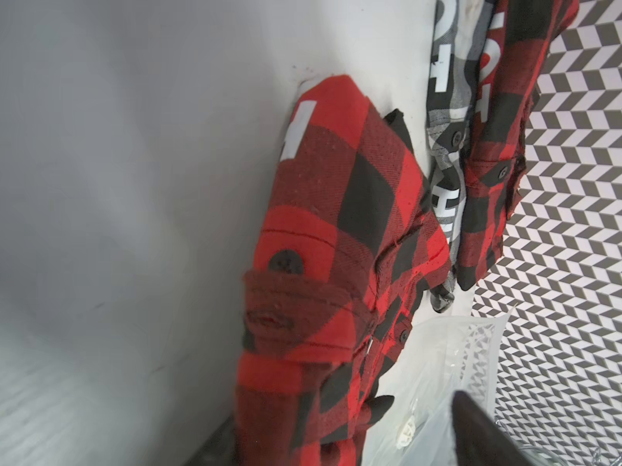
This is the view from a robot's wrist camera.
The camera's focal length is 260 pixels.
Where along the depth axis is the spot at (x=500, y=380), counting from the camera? 64.4 cm.
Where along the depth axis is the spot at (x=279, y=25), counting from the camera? 11.0 cm.
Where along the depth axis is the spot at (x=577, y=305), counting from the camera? 45.8 cm.
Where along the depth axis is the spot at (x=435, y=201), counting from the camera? 24.6 cm.
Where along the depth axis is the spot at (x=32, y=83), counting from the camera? 6.8 cm.
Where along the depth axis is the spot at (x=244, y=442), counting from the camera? 7.3 cm.
